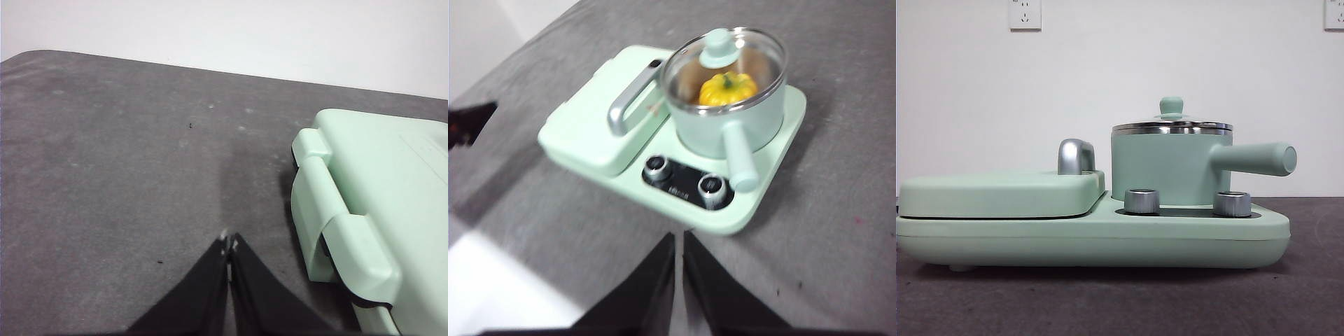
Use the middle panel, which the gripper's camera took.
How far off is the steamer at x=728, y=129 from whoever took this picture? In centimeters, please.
36.6 cm
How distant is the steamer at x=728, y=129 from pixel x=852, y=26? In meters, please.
0.437 m
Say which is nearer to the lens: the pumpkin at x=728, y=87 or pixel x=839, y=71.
the pumpkin at x=728, y=87
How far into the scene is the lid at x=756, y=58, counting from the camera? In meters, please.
0.411 m
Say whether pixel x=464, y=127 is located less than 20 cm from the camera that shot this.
no
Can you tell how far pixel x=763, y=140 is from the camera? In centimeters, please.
40.5 cm
